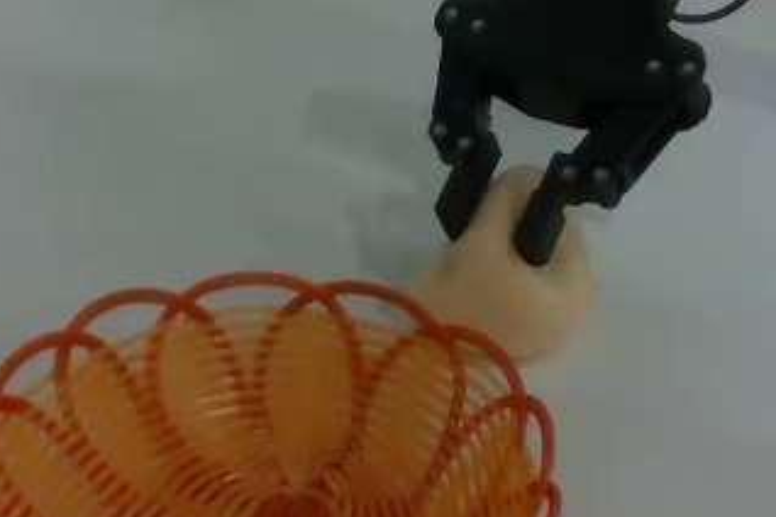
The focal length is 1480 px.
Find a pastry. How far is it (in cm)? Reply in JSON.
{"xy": [530, 293], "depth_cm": 46.3}
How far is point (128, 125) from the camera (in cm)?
56.5
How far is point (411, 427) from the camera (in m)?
0.400
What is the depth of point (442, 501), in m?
0.385
